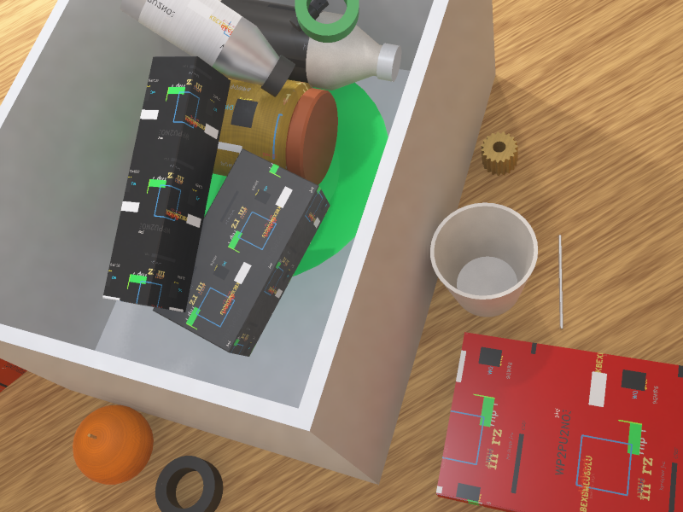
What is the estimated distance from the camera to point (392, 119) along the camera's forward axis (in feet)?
2.391

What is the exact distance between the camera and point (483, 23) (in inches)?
24.51

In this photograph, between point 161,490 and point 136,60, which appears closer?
point 161,490

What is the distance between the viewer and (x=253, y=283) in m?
0.531

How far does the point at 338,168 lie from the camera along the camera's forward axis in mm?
659

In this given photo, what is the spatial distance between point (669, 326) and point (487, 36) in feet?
0.935

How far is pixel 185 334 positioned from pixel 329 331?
0.974 feet

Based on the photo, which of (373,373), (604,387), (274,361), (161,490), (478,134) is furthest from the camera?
(478,134)

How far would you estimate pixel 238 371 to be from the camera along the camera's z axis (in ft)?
2.155

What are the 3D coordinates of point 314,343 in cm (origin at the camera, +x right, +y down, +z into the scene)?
(-2.3, 7.6, 65.2)

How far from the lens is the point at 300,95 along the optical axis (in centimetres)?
59.9

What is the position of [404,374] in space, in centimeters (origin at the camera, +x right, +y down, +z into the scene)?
(5.0, 9.5, 60.2)

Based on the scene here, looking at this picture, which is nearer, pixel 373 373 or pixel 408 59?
pixel 373 373

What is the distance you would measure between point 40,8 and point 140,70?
0.320m

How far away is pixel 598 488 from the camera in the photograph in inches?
21.35

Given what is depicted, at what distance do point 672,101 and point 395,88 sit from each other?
25.5 cm

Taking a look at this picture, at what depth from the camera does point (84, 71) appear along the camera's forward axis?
0.607 meters
